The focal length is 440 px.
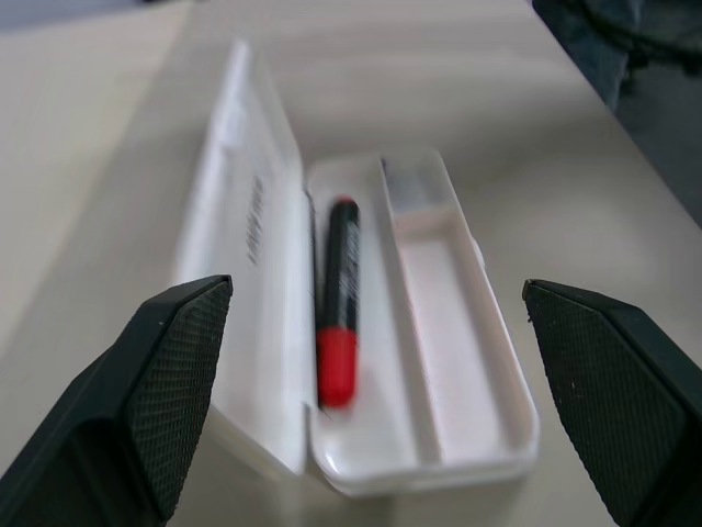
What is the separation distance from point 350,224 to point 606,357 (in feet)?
0.496

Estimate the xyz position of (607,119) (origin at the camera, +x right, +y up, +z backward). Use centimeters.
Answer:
(15.0, 8.6, -24.9)

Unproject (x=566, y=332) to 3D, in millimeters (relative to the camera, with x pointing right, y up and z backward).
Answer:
(42, -13, -84)

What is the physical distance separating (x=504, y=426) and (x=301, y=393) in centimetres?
7.0

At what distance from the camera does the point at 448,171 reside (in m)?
0.236

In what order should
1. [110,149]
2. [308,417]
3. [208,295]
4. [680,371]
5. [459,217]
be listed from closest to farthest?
[680,371], [208,295], [308,417], [459,217], [110,149]

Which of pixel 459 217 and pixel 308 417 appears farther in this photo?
pixel 459 217

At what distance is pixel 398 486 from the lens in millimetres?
138

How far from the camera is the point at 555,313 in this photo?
8.8cm

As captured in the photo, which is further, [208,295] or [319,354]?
[319,354]

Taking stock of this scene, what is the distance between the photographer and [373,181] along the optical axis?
235 mm

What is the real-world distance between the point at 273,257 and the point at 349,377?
0.183 ft

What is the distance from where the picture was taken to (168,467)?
68 mm

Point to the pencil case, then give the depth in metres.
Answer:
(462, 363), 0.162 metres

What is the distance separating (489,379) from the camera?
0.156 meters

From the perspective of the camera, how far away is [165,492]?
0.218 ft

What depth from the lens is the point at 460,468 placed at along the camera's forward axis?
0.135 m

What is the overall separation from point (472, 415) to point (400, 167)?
0.472 feet

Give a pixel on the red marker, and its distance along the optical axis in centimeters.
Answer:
(341, 314), 17.3 centimeters
